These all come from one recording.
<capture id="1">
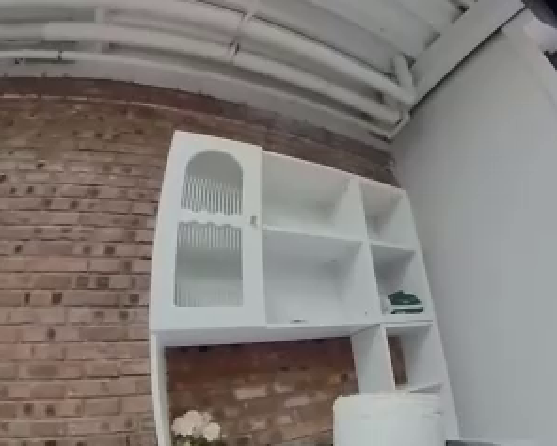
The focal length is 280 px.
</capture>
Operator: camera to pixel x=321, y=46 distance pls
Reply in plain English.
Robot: 1.519 m, roughly.
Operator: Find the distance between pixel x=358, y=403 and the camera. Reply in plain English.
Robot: The camera is 0.087 m from pixel x=358, y=403.
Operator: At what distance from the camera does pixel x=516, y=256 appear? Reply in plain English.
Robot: The camera is 0.960 m from pixel x=516, y=256.
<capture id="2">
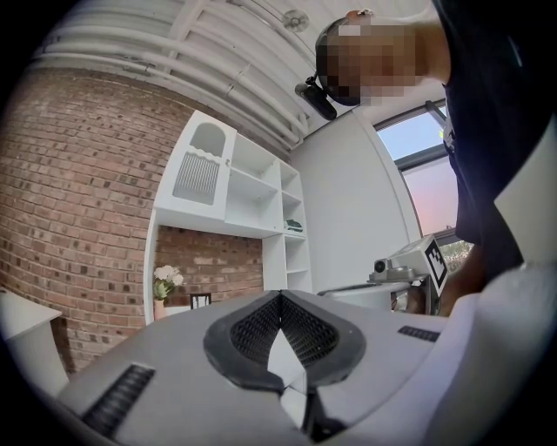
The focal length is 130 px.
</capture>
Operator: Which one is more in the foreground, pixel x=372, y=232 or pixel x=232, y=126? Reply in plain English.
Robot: Pixel x=372, y=232, I think.
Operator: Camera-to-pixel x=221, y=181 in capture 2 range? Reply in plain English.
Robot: Approximately 0.661 m.
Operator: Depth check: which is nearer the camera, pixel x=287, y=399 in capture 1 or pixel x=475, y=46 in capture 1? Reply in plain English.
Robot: Pixel x=287, y=399 in capture 1 is closer.
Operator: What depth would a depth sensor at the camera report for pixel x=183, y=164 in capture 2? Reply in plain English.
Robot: It's about 0.533 m away.
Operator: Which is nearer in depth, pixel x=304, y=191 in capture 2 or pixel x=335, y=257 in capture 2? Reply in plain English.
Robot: That would be pixel x=335, y=257 in capture 2.
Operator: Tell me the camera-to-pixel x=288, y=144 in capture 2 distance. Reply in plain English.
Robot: 1.736 m.
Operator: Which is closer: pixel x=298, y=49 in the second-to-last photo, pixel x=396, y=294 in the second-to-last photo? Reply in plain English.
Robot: I'd say pixel x=396, y=294 in the second-to-last photo.
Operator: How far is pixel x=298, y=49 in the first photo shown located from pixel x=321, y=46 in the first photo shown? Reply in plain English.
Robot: Roughly 0.123 m in a straight line.
